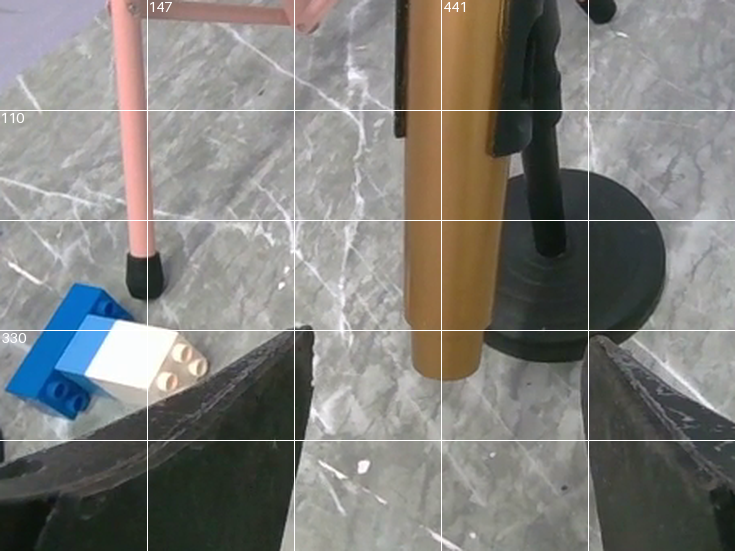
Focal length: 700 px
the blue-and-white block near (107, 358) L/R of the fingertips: left
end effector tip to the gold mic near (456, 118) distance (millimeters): 73
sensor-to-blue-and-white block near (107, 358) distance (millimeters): 342
